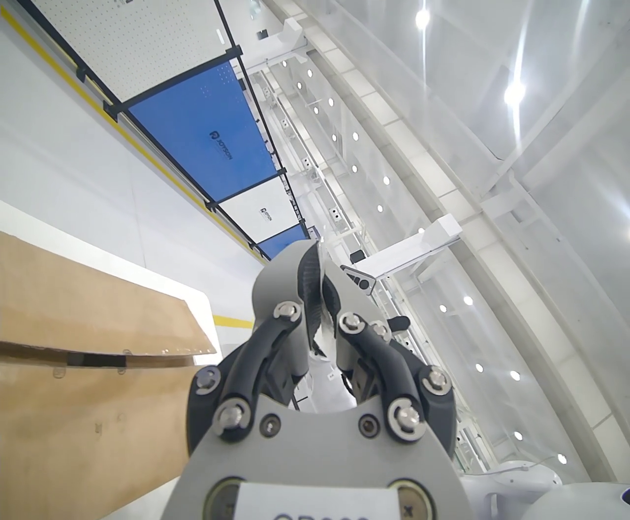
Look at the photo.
Estimate depth: the point at (381, 185). [centimeters]
647

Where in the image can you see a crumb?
Crumb not found

Estimate how far from the lens the point at (533, 414) is. [centimeters]
469

At which pixel can you see the box, and how far away, in centimeters?
(74, 393), 17 cm

